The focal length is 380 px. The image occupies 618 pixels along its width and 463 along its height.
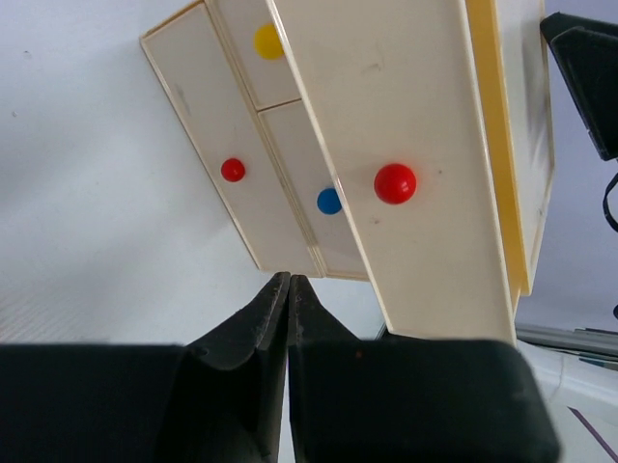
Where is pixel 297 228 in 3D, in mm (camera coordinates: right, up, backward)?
(-6, 8, -319)

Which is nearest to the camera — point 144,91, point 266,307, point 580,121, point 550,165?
point 266,307

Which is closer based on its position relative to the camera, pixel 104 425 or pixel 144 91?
pixel 104 425

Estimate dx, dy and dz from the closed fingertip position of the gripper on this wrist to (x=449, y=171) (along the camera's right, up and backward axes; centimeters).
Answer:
(6.7, 4.5, -1.0)

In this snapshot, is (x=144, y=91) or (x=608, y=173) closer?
(x=144, y=91)

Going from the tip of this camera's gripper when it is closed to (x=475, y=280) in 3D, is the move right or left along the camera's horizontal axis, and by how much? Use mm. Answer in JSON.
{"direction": "right", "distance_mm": 89}

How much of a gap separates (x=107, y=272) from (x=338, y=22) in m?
0.223

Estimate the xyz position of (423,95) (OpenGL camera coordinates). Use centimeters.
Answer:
(4.6, 5.6, -14.7)

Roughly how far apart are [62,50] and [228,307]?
0.766 ft

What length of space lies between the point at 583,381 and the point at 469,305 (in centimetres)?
40.0

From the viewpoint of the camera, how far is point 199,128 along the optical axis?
309 millimetres

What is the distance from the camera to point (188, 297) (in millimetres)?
318

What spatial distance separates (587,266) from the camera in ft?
2.180

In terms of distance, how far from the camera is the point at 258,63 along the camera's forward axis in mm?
245

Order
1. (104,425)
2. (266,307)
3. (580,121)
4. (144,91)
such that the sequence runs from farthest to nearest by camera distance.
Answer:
1. (580,121)
2. (144,91)
3. (266,307)
4. (104,425)

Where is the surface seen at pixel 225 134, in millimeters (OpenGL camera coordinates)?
(-63, 81, -297)

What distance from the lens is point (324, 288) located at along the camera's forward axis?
0.476m

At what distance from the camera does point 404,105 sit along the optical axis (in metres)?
0.152

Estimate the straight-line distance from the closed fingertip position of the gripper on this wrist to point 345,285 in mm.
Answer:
372

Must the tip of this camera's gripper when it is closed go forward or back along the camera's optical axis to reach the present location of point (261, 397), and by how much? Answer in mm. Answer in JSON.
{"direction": "back", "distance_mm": 90}

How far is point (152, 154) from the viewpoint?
0.954 feet

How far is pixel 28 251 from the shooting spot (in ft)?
0.748

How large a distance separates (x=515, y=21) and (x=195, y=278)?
28.6cm

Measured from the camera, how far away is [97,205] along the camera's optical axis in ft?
0.851

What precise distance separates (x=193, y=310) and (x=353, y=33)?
0.836 ft

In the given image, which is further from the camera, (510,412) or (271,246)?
(271,246)

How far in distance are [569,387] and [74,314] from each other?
1.790 feet
